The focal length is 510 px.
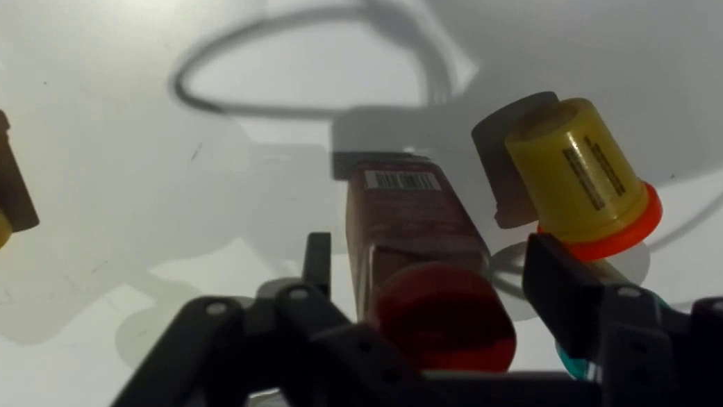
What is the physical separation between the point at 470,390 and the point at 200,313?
58mm

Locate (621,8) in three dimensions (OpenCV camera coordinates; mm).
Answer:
(108, -81, 215)

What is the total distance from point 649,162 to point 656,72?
0.146ft

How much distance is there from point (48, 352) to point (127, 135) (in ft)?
0.469

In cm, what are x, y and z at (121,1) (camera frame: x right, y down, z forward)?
(-9.4, -7.9, 19.4)

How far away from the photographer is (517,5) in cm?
21.1

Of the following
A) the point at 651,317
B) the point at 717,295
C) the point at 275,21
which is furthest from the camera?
the point at 717,295

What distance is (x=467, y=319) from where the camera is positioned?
0.463 ft

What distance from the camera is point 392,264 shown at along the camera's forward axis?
15.9 cm

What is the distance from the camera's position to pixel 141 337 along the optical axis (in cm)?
27.8

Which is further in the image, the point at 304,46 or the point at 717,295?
the point at 717,295

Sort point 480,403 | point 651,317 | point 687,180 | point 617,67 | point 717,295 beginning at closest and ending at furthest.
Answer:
point 480,403
point 651,317
point 617,67
point 687,180
point 717,295

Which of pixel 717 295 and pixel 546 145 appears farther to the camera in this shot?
pixel 717 295

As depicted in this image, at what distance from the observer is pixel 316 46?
0.211 meters

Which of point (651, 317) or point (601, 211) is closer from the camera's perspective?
point (651, 317)

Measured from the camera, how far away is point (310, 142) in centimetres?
23.1

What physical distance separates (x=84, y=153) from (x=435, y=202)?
15.7 centimetres

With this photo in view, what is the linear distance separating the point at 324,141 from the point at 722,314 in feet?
0.522

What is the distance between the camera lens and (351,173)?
0.241 m

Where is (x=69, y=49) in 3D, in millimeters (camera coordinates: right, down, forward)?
(-119, -63, 201)

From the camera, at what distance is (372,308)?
0.146 metres

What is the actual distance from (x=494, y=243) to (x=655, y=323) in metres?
0.154

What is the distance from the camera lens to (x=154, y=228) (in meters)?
0.246
